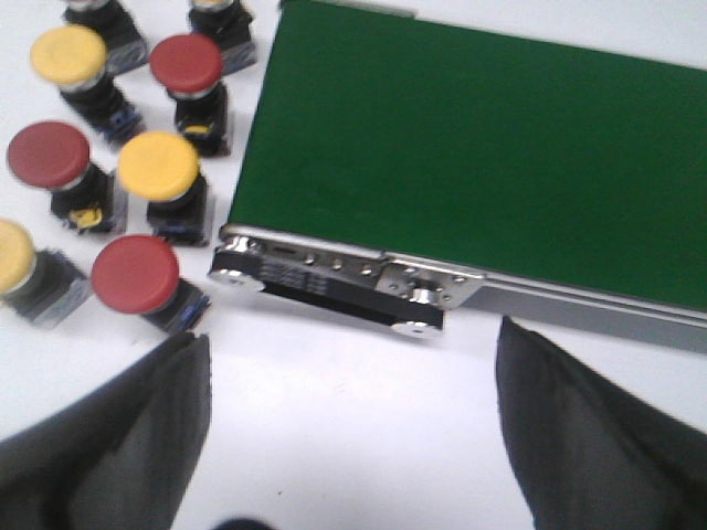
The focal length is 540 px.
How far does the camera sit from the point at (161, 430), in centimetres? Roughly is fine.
9 centimetres.
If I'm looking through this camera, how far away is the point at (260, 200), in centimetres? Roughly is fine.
27 centimetres.
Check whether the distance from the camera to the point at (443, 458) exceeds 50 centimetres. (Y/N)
N.
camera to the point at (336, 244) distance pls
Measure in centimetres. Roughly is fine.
26 centimetres.
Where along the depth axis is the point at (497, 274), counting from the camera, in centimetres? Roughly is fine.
26 centimetres.
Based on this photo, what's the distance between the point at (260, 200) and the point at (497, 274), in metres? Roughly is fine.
0.12 metres.
